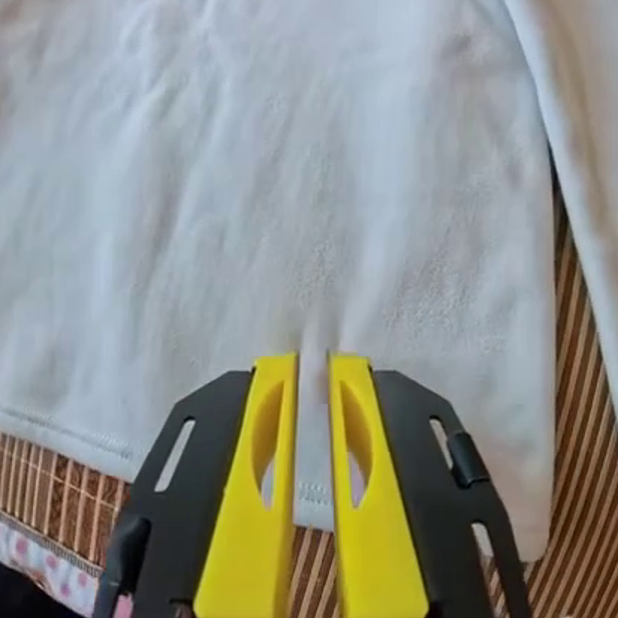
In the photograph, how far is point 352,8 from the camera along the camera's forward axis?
7.21 inches

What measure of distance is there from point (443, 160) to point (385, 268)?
0.160ft

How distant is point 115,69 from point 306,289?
7.28 inches

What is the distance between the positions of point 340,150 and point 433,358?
0.298 feet

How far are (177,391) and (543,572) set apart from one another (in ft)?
0.523

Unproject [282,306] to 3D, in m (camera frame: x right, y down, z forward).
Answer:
(-0.010, -0.001, 0.160)

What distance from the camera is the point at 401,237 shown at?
0.152m

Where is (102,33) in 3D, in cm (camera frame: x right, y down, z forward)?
(-13.2, -18.3, 22.6)

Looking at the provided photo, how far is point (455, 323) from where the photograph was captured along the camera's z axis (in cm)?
14.2

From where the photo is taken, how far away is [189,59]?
0.202 meters

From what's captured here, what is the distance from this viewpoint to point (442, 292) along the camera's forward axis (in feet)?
0.476

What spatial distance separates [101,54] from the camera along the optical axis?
22.2 cm

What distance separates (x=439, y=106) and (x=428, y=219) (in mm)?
51

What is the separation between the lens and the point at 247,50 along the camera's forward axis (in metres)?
0.193

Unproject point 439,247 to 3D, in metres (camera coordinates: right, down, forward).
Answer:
(0.047, -0.023, 0.148)

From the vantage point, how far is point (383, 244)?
0.154 metres

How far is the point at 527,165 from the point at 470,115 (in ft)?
0.100

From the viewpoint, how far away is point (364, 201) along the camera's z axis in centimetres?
16.0
